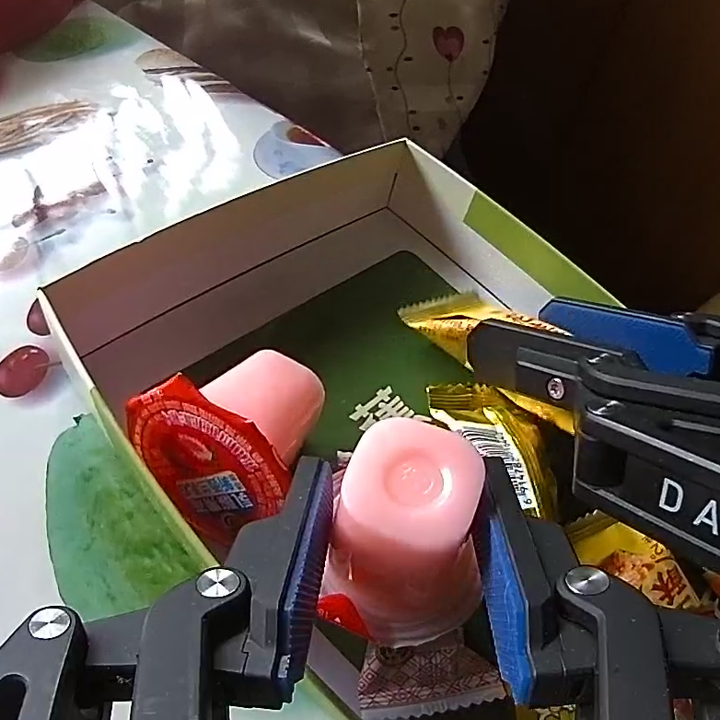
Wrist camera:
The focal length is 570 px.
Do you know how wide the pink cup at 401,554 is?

About 2.4 cm across.

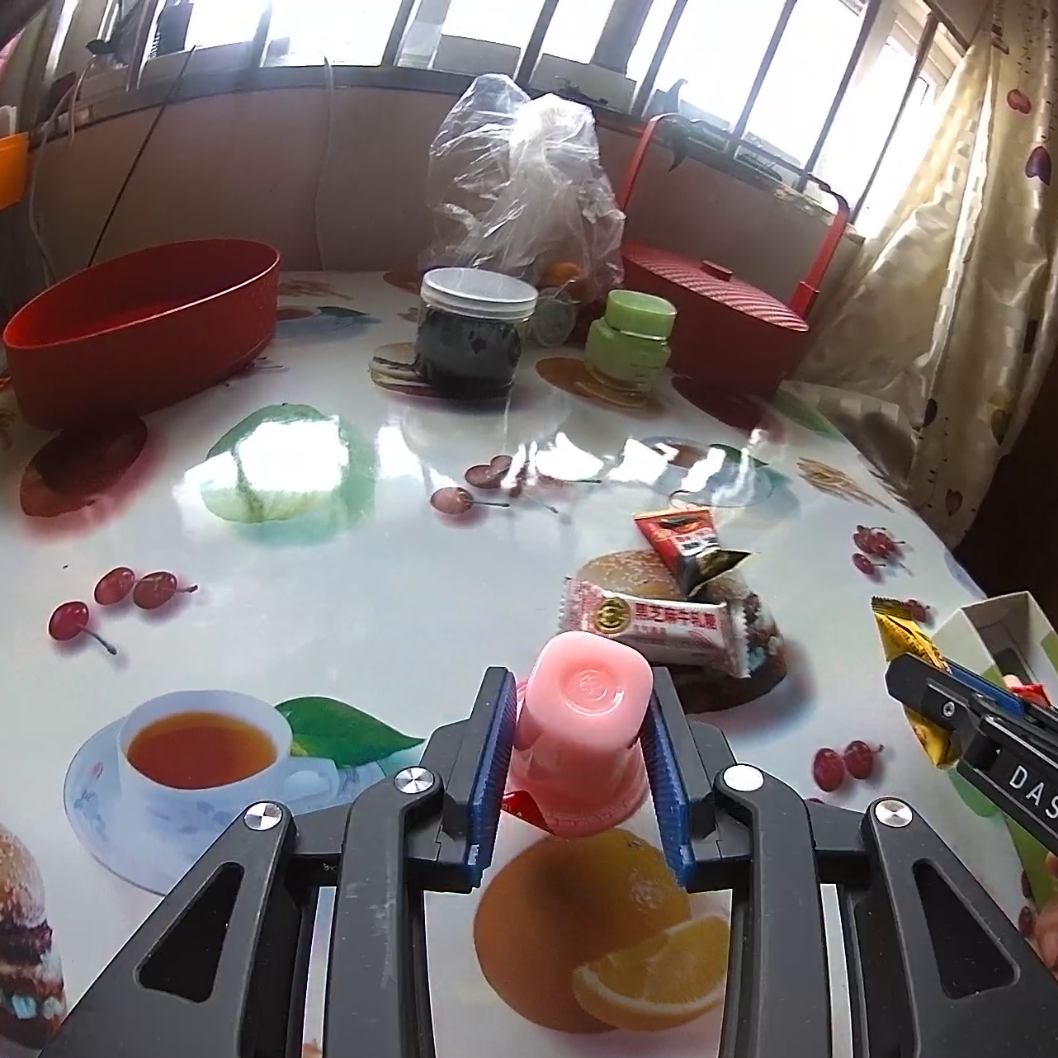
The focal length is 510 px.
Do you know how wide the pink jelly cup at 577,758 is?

About 2.5 cm across.

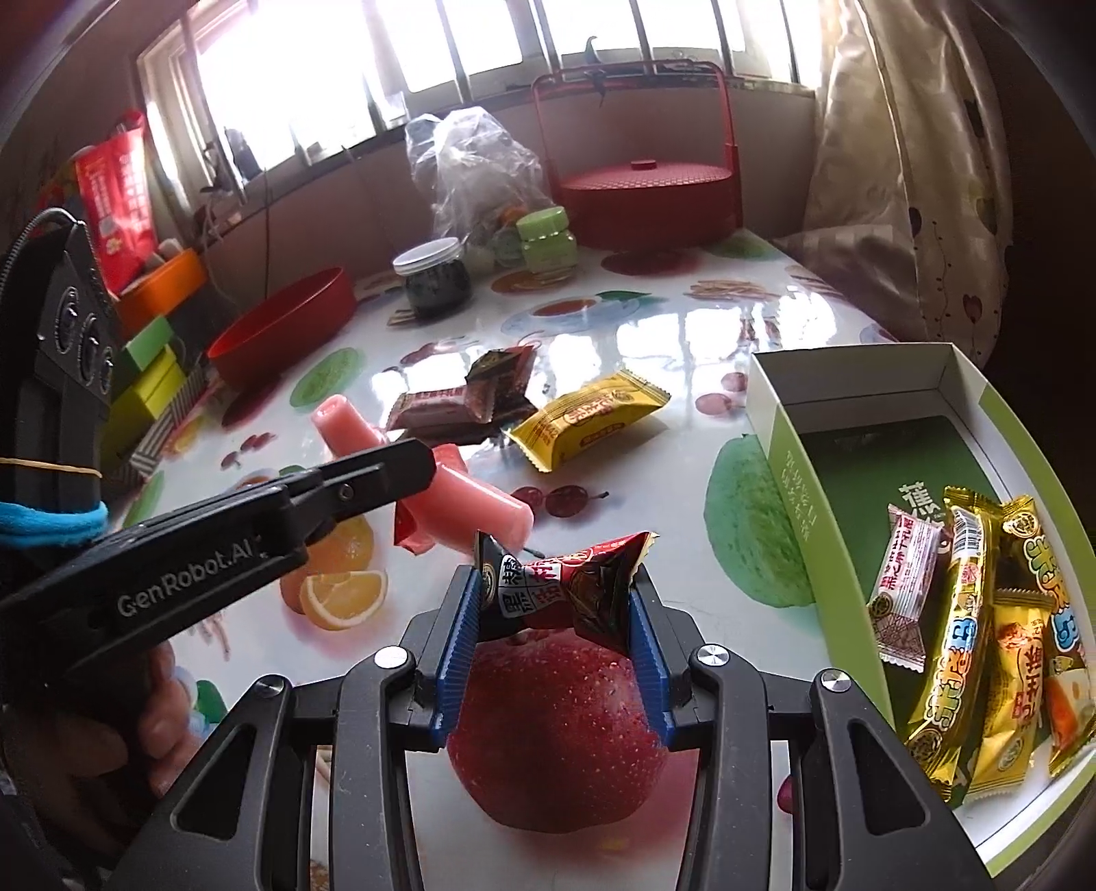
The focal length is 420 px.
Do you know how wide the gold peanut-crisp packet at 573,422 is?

About 2.7 cm across.

